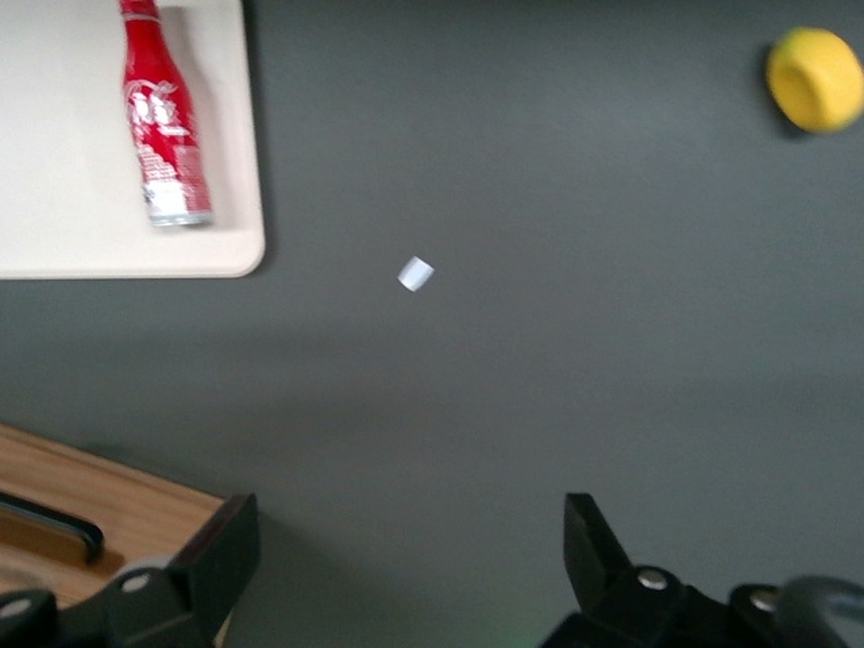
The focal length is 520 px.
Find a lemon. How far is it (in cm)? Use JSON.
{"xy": [814, 70], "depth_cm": 39.9}
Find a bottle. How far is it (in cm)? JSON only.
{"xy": [159, 114], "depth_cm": 42.7}
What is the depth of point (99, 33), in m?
0.455
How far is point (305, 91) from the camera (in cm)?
46.2
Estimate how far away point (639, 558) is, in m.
0.563
